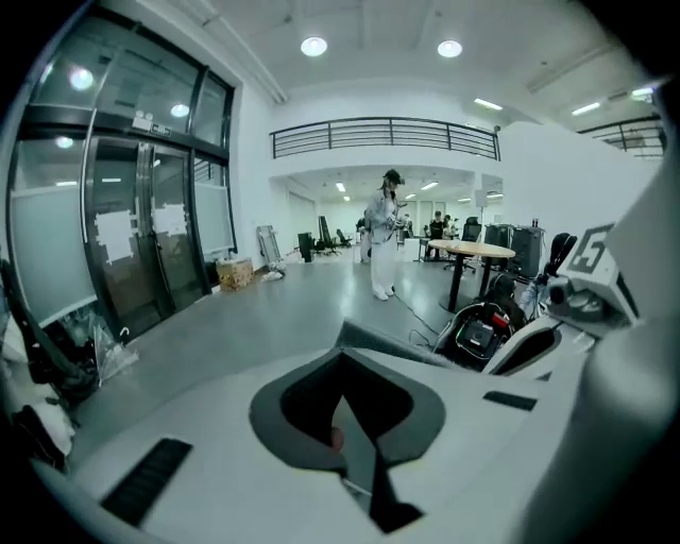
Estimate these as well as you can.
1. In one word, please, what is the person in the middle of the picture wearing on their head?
Cap
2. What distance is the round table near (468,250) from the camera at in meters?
1.28 meters.
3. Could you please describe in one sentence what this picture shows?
A fisheye view of a large, bright indoor space with a person in light clothing and a dark cap standing in the middle, glass doors on the left, a railed upper level behind, and pale equipment with a dark-edged opening in the foreground.
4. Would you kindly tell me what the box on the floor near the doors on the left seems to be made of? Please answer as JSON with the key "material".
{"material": "cardboard"}
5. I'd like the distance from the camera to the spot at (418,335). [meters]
1.39 meters.
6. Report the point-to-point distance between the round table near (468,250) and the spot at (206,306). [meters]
3.43 meters.
